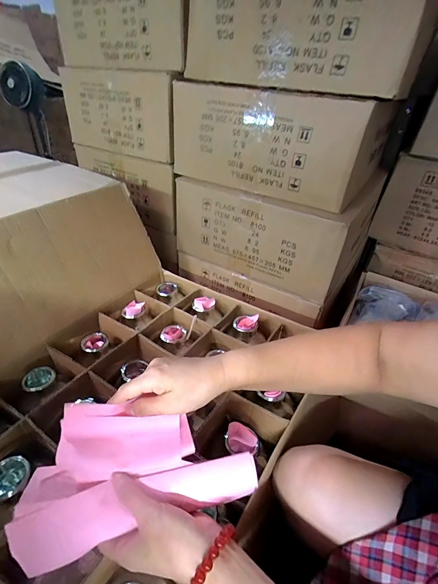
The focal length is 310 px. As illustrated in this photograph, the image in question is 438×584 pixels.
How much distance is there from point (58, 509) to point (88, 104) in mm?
1037

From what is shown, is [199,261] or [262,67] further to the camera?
[199,261]

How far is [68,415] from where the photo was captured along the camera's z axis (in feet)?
1.095

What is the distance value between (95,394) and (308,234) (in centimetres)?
53.8

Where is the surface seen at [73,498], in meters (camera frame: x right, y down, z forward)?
(-0.146, 0.209, 0.310)

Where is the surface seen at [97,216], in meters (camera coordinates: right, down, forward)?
(-0.273, -0.170, 0.689)

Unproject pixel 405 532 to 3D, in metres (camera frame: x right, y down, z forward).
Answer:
(0.203, 0.262, 0.335)

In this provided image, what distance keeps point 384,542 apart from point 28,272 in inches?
26.27

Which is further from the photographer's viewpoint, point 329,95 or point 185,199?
point 185,199

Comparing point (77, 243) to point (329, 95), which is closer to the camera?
point (329, 95)

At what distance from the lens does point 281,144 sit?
650 mm

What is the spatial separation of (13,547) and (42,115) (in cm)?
269.9

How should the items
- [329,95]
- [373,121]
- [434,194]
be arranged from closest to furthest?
[329,95], [373,121], [434,194]

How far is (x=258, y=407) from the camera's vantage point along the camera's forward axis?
491 millimetres

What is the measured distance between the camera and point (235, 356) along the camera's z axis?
35.4 cm

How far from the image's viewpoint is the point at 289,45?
54.7cm

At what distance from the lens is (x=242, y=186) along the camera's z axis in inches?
29.86

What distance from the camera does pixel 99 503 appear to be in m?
0.314

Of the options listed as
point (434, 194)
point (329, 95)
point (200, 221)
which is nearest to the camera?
point (329, 95)

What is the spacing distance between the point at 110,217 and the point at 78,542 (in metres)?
0.594

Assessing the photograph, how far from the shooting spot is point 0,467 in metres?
0.399

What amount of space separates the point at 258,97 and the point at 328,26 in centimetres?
17.5

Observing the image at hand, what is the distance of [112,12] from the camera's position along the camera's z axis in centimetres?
77.4
